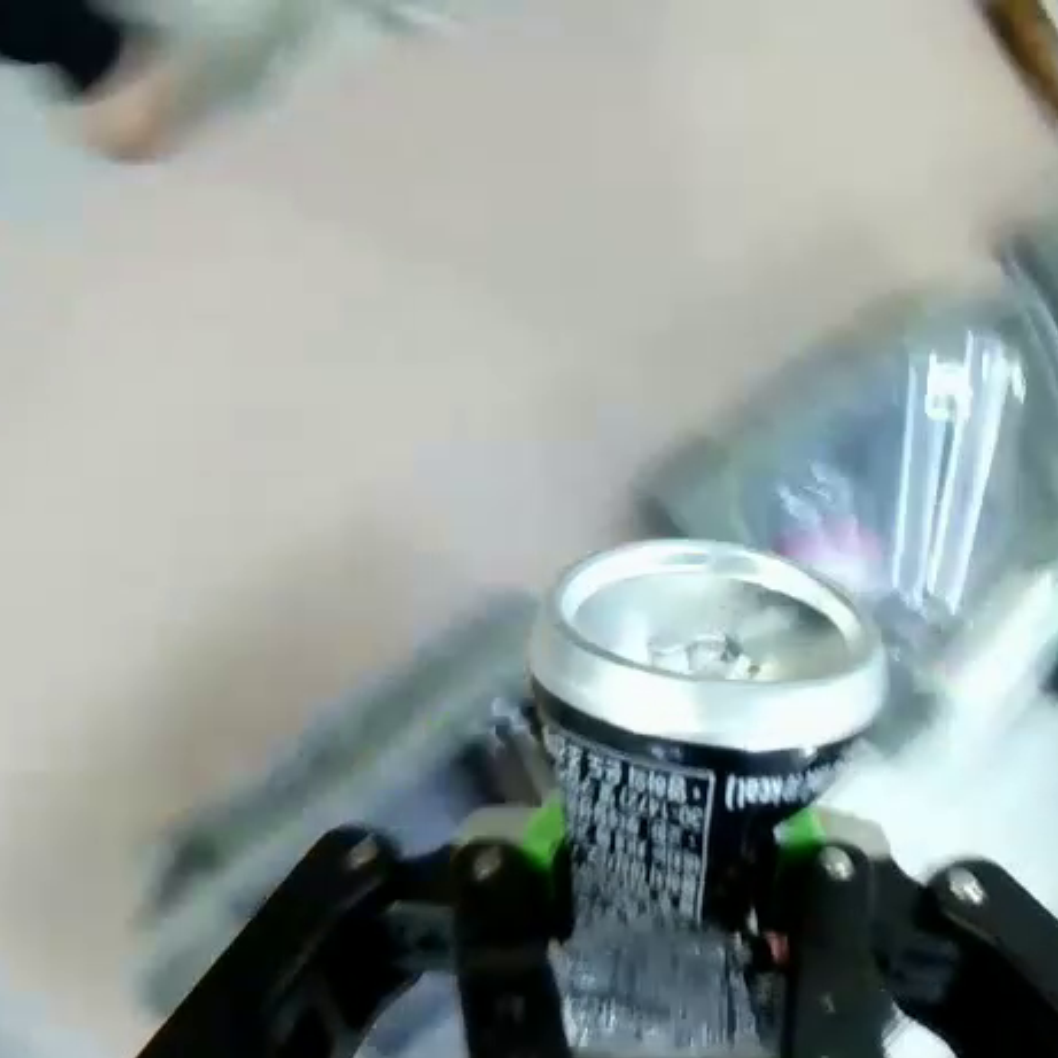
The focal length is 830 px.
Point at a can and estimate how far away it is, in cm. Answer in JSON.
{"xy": [712, 756], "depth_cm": 9.8}
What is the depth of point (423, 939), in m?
0.10
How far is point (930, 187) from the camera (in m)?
0.58
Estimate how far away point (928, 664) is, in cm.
55.6
